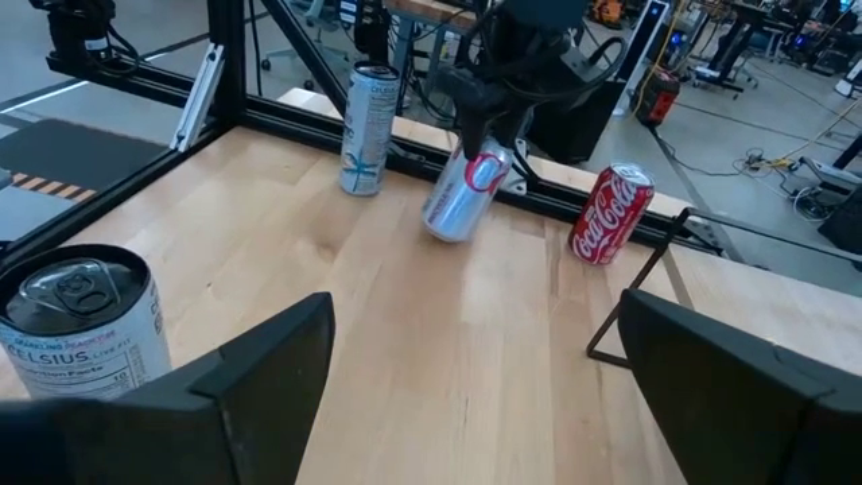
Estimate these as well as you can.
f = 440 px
Scanning this image right to left, as in Arabic, would you reach the black lid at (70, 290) before or after the centre?
Answer: after
After a pan to centre the black lid that goes twice as far as needed, on which side of centre does the black lid end up, left or right?
Answer: right
